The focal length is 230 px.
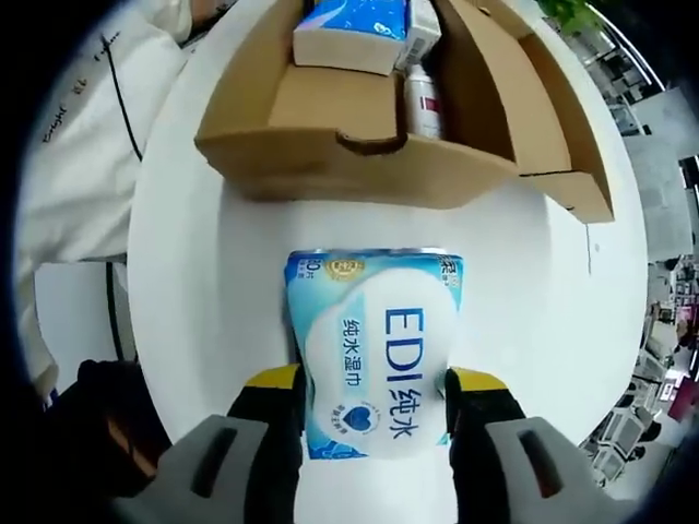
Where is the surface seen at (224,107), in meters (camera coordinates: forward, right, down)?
(0.076, -0.070, -0.077)

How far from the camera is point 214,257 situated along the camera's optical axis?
151mm

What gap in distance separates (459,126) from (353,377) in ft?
0.562

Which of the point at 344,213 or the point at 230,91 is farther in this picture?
the point at 344,213

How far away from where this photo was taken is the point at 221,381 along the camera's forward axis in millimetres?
148

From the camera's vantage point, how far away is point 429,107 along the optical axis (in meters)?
0.145

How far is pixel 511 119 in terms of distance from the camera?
0.091 m

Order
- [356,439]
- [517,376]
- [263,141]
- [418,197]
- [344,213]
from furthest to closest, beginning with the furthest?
[517,376], [344,213], [418,197], [356,439], [263,141]

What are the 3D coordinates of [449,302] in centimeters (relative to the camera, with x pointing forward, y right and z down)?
(10.6, 3.9, 1.8)

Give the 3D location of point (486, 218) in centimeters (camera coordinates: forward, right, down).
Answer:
(18.6, 10.8, -4.3)

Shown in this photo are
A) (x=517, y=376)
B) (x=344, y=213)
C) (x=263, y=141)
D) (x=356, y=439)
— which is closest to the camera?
(x=263, y=141)

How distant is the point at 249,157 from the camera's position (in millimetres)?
86

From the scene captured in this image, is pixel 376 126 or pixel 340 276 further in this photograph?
pixel 376 126

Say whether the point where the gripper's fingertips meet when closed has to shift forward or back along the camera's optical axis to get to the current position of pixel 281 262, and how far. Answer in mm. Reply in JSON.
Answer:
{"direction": "forward", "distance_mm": 32}

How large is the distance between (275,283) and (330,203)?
7.1cm

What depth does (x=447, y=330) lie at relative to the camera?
104 mm

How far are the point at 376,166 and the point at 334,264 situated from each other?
0.052m

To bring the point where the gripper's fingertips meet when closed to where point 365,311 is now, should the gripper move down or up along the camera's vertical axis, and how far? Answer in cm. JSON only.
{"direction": "up", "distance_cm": 3.5}

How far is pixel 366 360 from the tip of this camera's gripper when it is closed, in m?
0.031

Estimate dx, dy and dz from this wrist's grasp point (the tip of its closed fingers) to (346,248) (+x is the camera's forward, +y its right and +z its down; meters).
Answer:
(0.039, -0.026, -0.068)

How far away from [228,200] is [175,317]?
0.112 m

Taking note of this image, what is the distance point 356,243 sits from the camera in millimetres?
168

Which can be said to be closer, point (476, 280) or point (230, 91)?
point (230, 91)

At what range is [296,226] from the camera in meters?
0.161

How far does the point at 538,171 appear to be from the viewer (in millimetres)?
89

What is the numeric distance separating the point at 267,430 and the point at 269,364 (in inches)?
4.43

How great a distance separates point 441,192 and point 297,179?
3.40 inches
